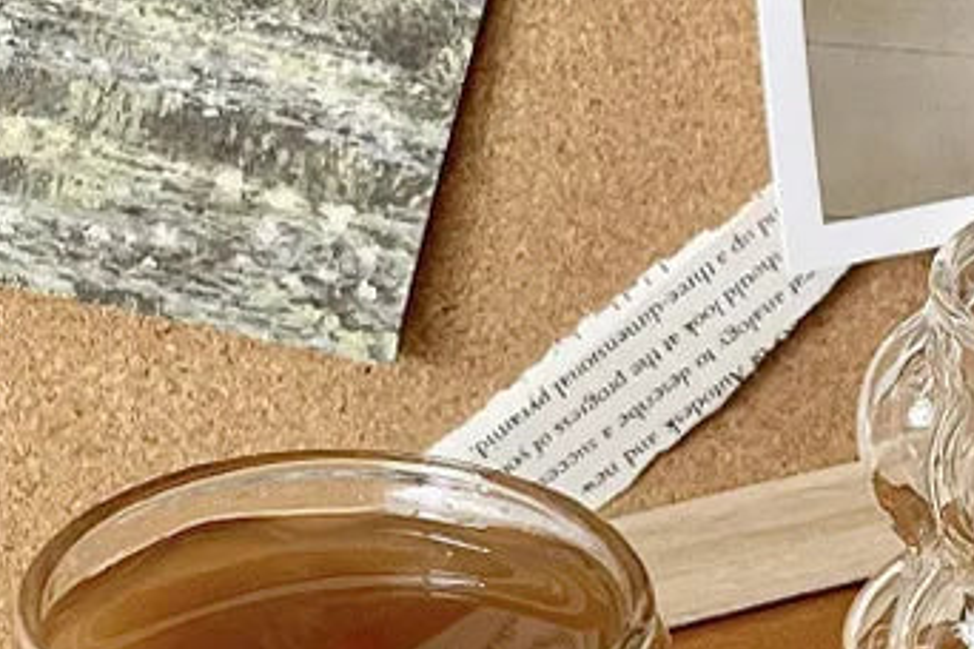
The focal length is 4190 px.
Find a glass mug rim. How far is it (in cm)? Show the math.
Location: (331, 491)
Endpoints: (12, 633), (650, 604)
Size in the image = √((650 - 12)² + (633 - 604)²) = 639 px
Actual size ≈ 6.6 cm
Distance from the camera = focal length × actual size / size in the image = 4190 × 6.6 / 639 = 43.3 cm
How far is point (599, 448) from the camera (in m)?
0.587
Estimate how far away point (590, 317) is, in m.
0.580
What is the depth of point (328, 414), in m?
0.566
